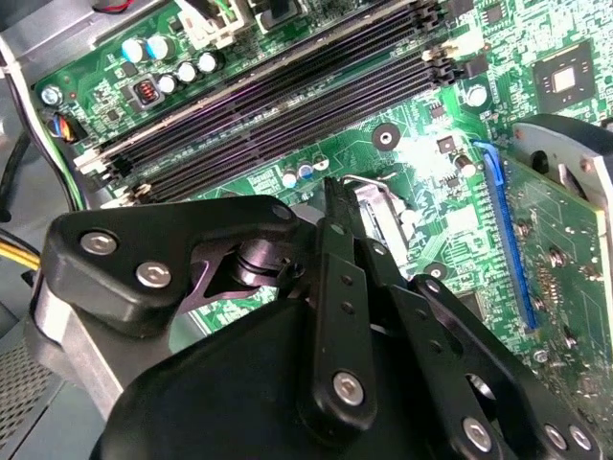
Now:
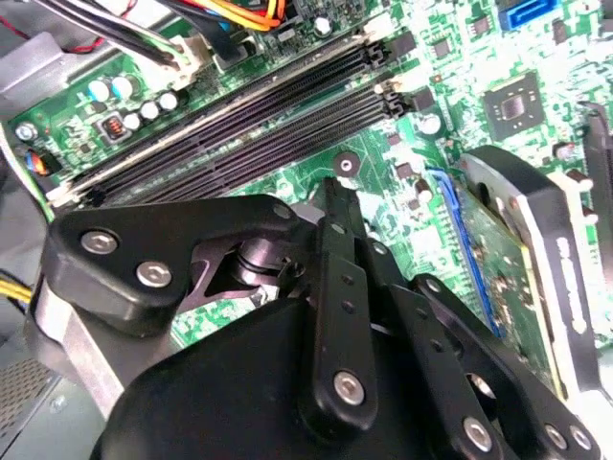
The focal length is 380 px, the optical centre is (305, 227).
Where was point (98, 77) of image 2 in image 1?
[130, 37]
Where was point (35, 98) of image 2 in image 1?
[62, 60]
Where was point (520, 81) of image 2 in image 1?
[573, 51]
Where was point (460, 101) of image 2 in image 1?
[508, 71]
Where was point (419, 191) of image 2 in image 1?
[460, 166]
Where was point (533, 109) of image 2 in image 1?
[585, 82]
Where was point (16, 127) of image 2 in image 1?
[41, 91]
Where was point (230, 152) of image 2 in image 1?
[265, 122]
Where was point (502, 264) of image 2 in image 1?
[559, 237]
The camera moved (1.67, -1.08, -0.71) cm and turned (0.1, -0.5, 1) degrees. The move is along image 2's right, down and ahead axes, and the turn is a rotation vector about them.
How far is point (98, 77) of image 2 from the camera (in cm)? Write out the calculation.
Same point in image 1: (130, 37)
Lens distortion: small
Without the rotation = (130, 37) rotated by (-0.1, 0.5, -1) degrees = (131, 42)
Disparity in y = 42 − 77 = -35 px
Pixels from centre = 42 − 227 = -185 px
Depth = (focal length × move down − pixels from centre × move ahead) / disparity = (380 × (-1.08) − (-185) × (-0.71)) / (-35) = (-410.4 − 131.35) / (-35) = -541.75 / (-35) = 15.5 cm
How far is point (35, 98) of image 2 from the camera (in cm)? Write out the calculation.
Same point in image 1: (62, 60)
Lens distortion: small
Without the rotation = (62, 60) rotated by (-0.1, 0.5, -1) degrees = (64, 66)
Disparity in y = 66 − 98 = -32 px
Pixels from centre = 66 − 227 = -161 px
Depth = (focal length × move down − pixels from centre × move ahead) / disparity = (380 × (-1.08) − (-161) × (-0.71)) / (-32) = (-410.4 − 114.31) / (-32) = -524.71 / (-32) = 16.4 cm
